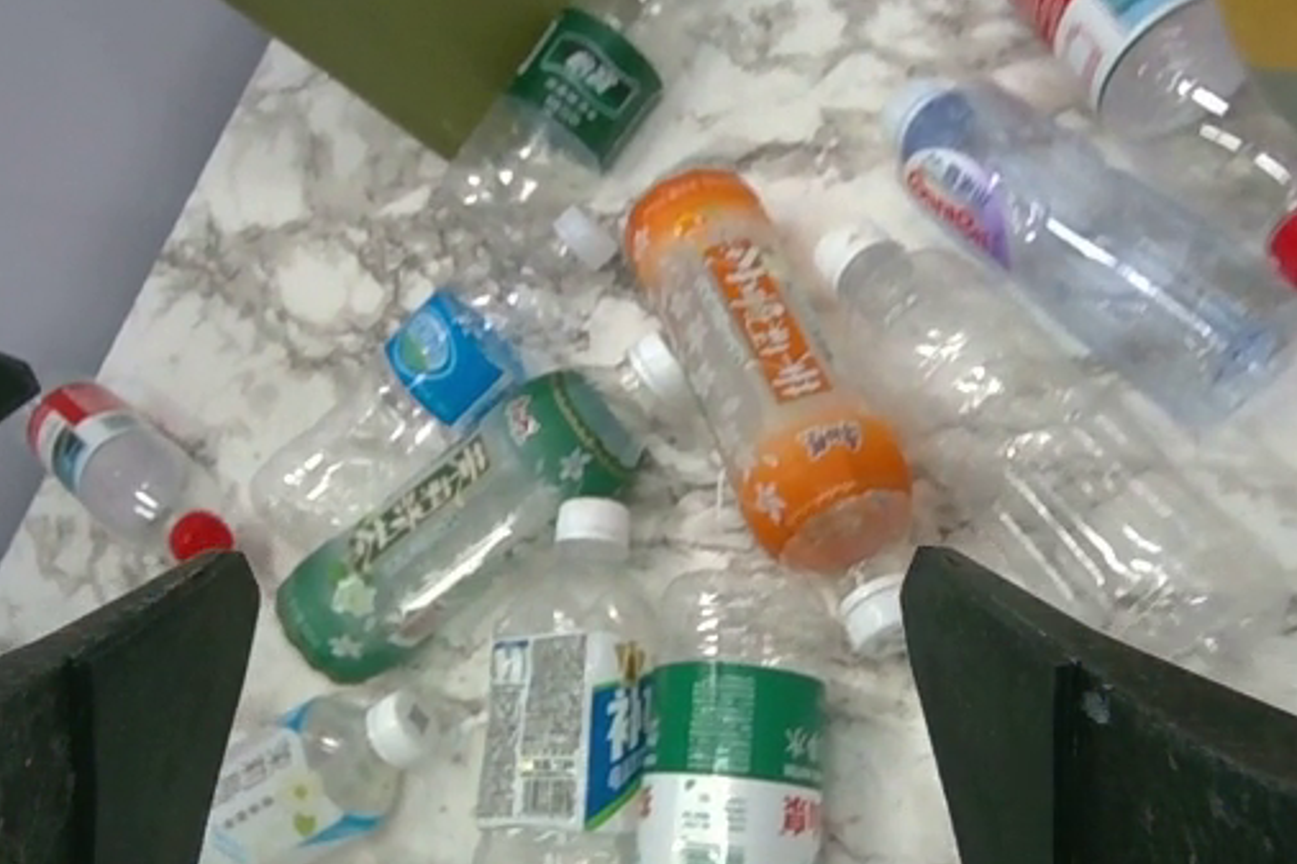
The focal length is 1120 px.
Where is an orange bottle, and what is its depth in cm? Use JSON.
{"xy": [808, 439], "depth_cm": 39.5}
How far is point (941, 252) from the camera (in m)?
0.427
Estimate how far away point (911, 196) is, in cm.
48.6
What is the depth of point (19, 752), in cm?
9.0
